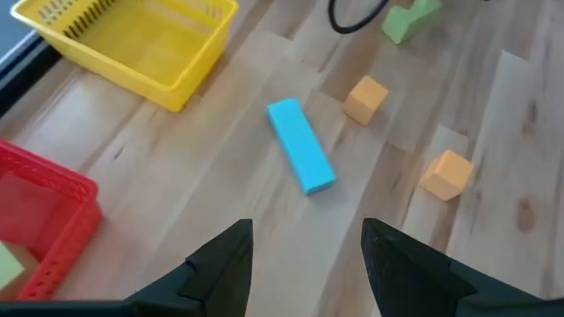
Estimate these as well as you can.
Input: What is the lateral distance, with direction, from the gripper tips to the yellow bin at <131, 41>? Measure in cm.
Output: Left by 16.4 cm
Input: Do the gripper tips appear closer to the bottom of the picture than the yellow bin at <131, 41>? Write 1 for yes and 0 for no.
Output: 1
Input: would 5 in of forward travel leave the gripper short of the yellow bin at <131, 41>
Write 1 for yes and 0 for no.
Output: 1
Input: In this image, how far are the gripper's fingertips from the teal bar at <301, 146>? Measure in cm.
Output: 19.1 cm
